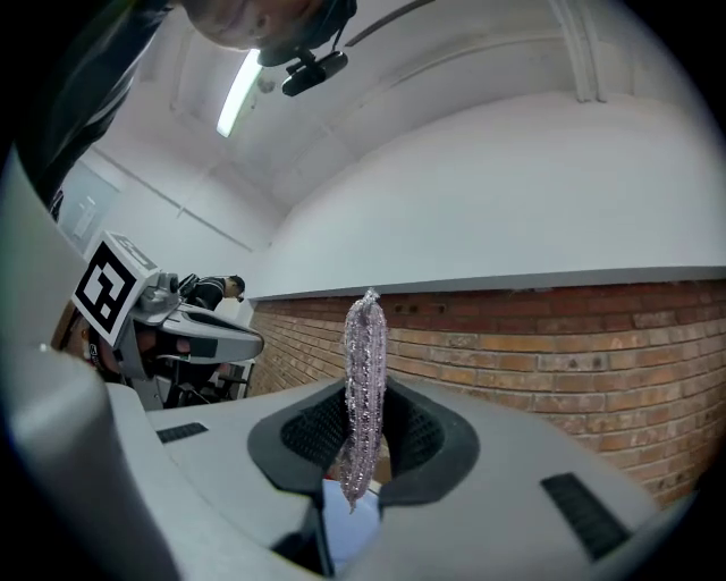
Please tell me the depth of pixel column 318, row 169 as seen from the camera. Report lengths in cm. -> 180.7
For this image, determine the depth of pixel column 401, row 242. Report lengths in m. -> 0.783
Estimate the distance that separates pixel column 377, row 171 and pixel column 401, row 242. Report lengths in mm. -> 907
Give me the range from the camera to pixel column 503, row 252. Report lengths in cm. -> 47.2
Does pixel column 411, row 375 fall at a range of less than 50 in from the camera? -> Yes.
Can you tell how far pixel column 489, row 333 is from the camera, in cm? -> 52.5
